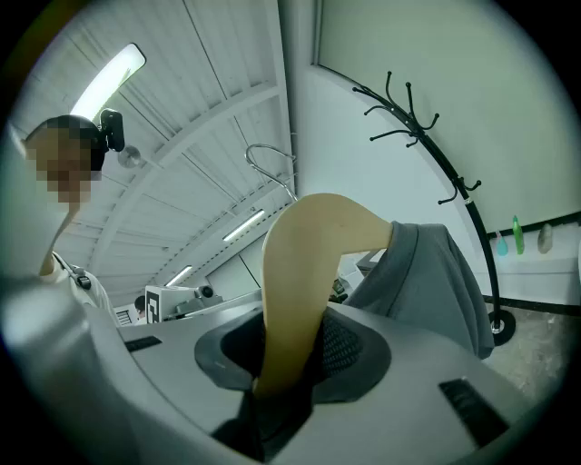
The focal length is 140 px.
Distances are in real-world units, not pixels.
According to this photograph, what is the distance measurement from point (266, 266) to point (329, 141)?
165.9cm

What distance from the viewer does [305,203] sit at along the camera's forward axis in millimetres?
93

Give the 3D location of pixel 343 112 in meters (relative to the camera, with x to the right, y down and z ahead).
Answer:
(0.430, -1.014, 0.899)

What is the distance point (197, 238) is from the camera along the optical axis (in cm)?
281.4

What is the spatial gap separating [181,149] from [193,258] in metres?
3.084

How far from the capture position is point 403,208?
103.3 cm

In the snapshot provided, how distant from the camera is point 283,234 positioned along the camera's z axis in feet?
0.291

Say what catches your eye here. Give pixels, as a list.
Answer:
- dark grey garment (428,277)
- pale wooden hanger (313,262)
- thin metal hook (257,167)

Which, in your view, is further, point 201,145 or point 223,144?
point 223,144

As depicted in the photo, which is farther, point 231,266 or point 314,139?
point 231,266

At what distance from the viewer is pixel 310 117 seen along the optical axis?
1269 millimetres

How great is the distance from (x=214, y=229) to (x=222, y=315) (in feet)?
10.612

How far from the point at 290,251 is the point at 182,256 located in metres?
3.814

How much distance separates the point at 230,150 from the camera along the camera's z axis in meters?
1.588

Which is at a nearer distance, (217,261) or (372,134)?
(372,134)

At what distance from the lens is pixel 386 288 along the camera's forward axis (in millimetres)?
100

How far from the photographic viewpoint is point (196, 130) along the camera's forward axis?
0.960 meters

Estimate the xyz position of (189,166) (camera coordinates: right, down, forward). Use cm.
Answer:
(-128.2, -81.8, 137.5)
